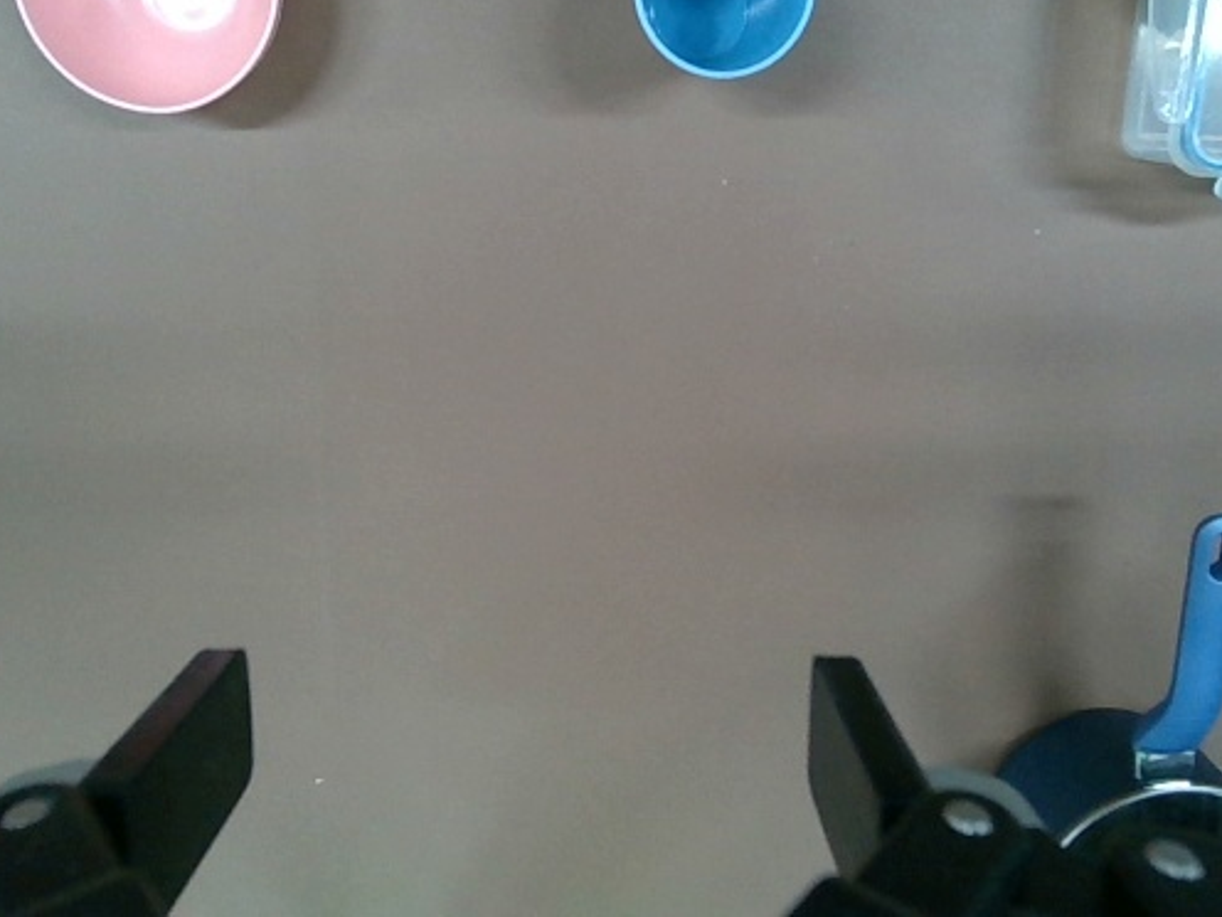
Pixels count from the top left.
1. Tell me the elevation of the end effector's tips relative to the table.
16.2 inches
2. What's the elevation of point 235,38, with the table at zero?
0.8 inches
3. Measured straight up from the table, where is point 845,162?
0.0 inches
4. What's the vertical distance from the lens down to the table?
22.0 inches
